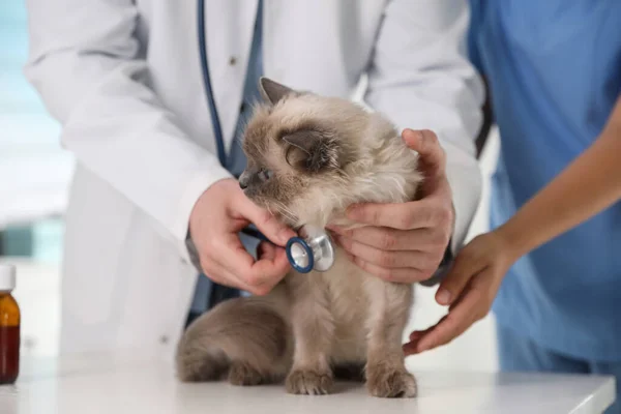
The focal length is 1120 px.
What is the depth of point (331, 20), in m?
1.064
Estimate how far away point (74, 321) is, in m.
1.132
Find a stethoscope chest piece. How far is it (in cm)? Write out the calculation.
Pixel: (311, 250)
Edge pixels: (286, 249), (333, 250)
Apparent size = √((333 - 286)² + (250 - 249)²) = 47 px
Actual size ≈ 3.6 cm
Depth = focal length · actual size / apparent size = 1120 · 3.6 / 47 = 85.8 cm
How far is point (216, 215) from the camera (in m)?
0.916
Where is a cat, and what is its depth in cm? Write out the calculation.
Pixel: (313, 304)
Edge pixels: (297, 391), (334, 99)
Apparent size = √((334 - 297)² + (391 - 99)²) = 294 px
Actual size ≈ 23.7 cm
Depth = focal length · actual size / apparent size = 1120 · 23.7 / 294 = 90.3 cm
